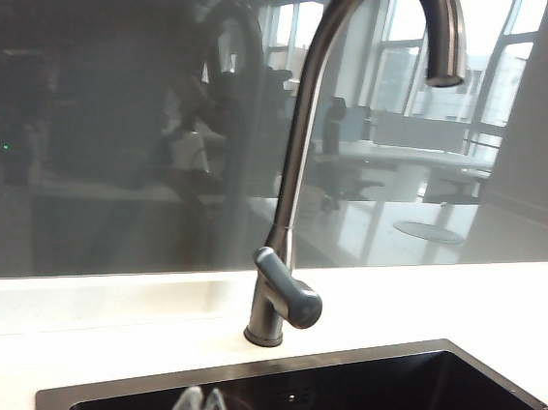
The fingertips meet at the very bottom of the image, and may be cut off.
- L/R of the faucet at (x=282, y=297) w.r.t. gripper: right
- the faucet at (x=282, y=297) forward offset from the gripper tips along the gripper's axis (mm): 287
